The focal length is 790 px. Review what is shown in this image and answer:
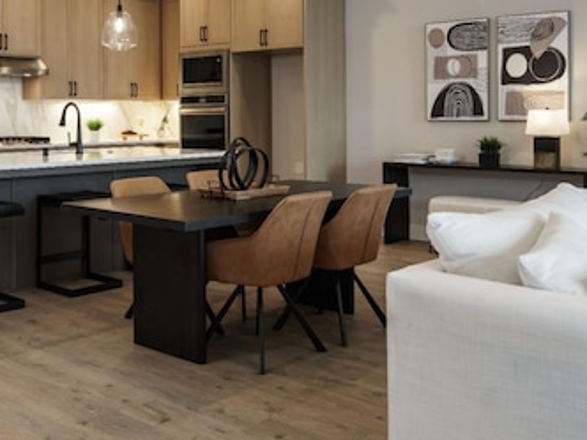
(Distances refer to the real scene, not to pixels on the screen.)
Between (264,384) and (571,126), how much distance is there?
12.8 ft

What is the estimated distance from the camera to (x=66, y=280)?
5.47 meters

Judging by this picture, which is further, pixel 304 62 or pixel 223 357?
pixel 304 62

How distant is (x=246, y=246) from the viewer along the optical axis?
3.61m

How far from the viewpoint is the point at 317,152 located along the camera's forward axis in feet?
24.0

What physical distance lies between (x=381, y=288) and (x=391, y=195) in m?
1.28

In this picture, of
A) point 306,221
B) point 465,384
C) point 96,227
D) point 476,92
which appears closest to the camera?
point 465,384

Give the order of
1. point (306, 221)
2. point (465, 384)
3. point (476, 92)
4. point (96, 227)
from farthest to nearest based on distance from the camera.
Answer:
point (476, 92) > point (96, 227) > point (306, 221) > point (465, 384)

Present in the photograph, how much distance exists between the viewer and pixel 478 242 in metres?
2.48

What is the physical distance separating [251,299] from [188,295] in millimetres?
1274

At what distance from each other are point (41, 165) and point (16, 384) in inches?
71.2

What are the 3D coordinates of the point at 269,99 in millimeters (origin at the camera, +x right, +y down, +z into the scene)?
(-252, -1258, 8201)

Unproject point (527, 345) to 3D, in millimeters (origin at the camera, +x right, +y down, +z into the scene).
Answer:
(613, 328, 2145)

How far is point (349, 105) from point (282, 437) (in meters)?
5.06

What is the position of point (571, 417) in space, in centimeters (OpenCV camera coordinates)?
(71, 50, 209)

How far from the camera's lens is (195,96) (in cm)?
796

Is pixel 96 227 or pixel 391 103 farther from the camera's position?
pixel 391 103

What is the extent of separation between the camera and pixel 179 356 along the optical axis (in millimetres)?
3822

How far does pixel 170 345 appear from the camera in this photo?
152 inches

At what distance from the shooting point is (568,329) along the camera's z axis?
6.80 ft

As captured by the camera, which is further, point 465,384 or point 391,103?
point 391,103

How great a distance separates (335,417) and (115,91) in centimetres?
610

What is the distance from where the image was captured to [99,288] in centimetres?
522
